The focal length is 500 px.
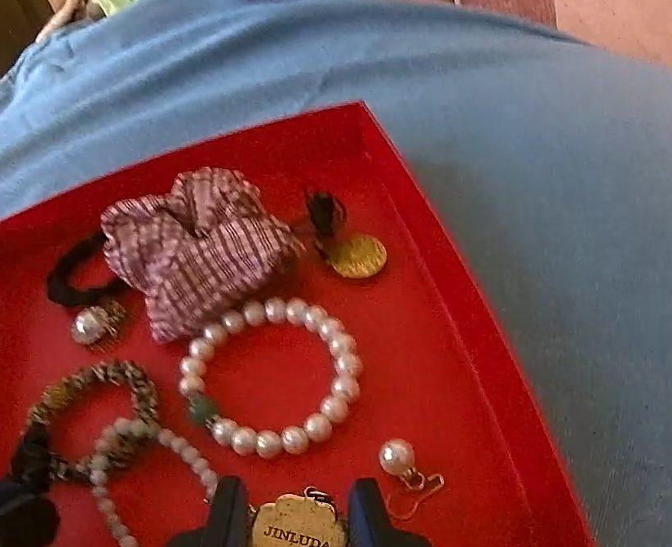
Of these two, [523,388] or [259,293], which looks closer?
[523,388]

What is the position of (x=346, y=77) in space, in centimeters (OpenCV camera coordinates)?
(1.0, -14.7, 35.3)

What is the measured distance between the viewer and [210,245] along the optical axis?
0.636 feet

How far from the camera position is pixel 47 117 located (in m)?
0.396

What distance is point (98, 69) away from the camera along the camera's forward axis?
426 mm

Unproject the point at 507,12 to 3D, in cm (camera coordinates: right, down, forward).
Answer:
(17.3, -26.7, 43.4)

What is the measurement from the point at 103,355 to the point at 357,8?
14.67 inches

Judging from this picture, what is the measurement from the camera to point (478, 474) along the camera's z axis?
15.1 centimetres

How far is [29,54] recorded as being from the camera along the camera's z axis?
0.550m

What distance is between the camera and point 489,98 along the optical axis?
0.318 metres

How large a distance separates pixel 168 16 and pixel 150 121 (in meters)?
0.234

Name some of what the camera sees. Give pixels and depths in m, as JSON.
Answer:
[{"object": "shallow red tray", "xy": [506, 371], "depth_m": 0.148}, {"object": "gold scalloped JINLUDA tag", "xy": [300, 540], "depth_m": 0.102}]

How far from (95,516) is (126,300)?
10.6 cm

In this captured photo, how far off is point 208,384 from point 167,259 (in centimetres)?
5.6

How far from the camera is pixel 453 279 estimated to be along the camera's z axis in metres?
0.184

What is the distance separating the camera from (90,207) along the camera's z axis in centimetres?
25.9

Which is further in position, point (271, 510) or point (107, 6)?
point (107, 6)

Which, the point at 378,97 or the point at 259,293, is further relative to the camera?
the point at 378,97
